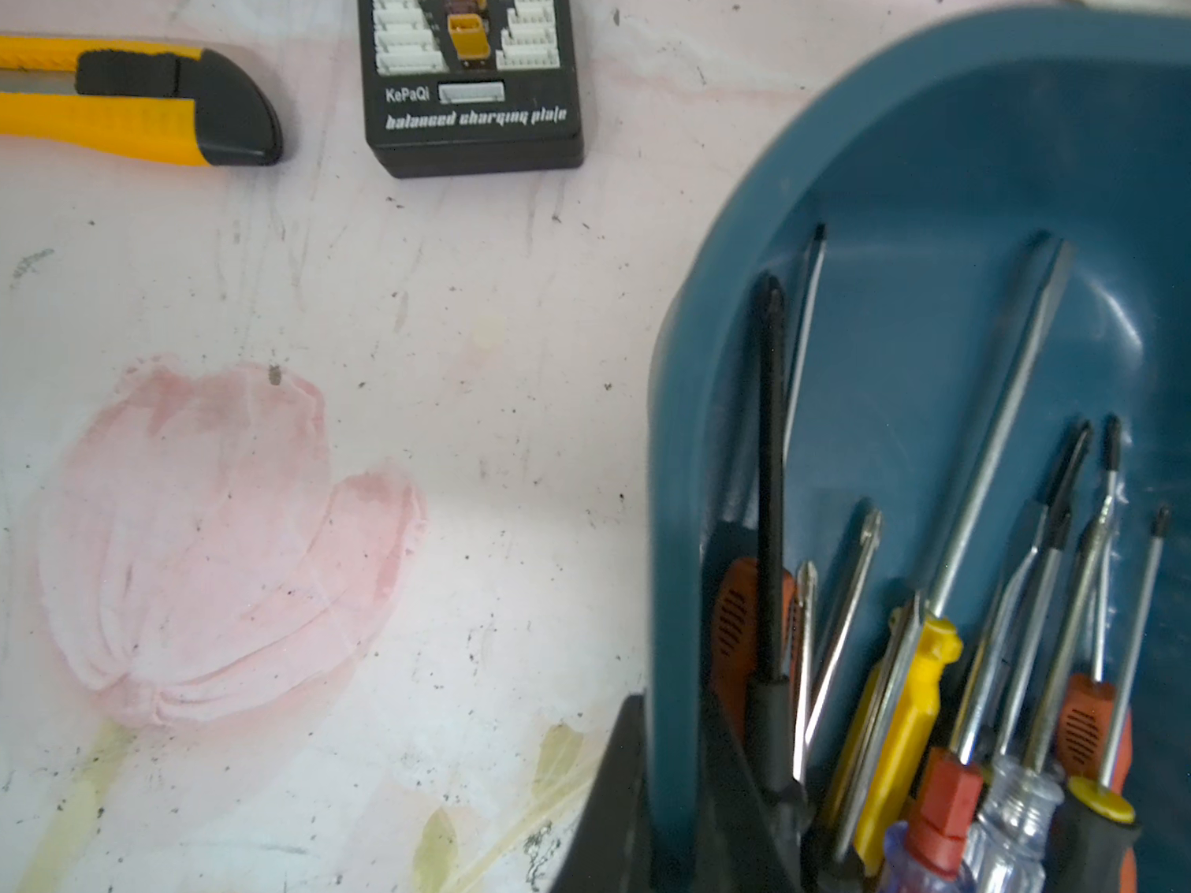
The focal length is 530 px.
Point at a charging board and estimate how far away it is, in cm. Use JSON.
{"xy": [473, 72], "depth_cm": 17.5}
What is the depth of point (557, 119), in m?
0.17
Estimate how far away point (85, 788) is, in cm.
16.0
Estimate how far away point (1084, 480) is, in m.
0.15
